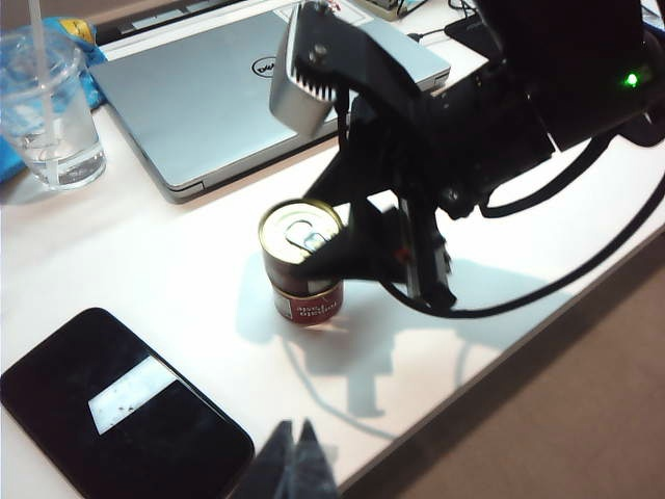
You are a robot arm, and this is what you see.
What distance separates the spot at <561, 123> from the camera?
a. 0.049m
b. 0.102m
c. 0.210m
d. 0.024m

c. 0.210m

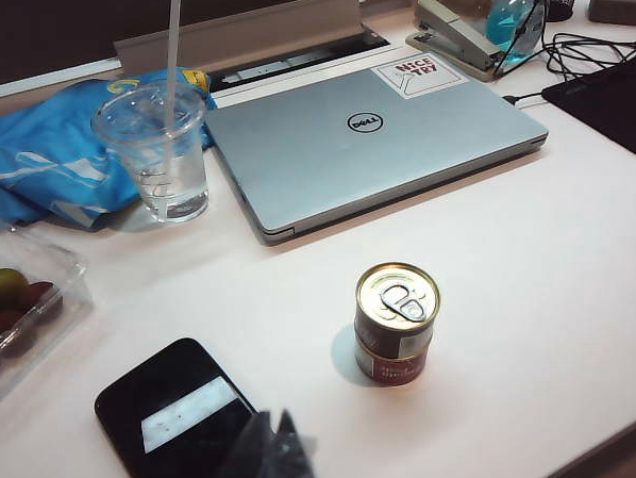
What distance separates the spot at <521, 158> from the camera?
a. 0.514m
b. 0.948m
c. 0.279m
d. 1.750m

a. 0.514m

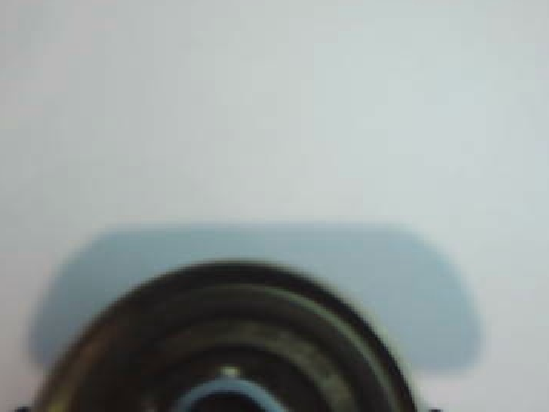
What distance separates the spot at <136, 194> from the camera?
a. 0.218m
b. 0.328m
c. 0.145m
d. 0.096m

c. 0.145m

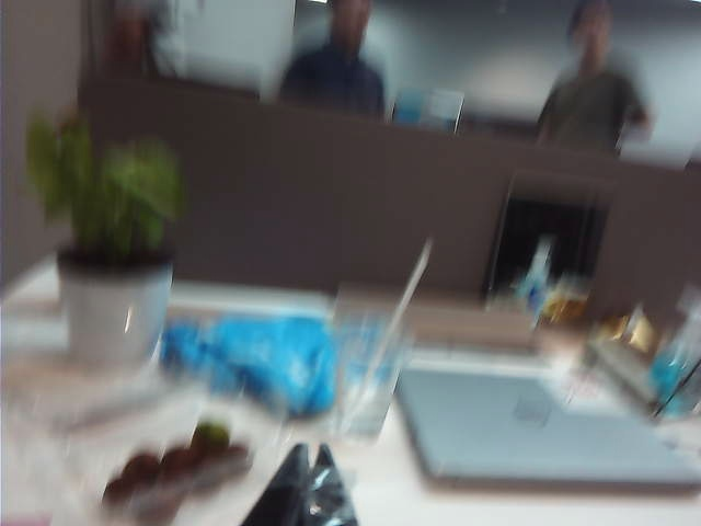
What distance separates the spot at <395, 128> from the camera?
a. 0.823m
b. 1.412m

a. 0.823m

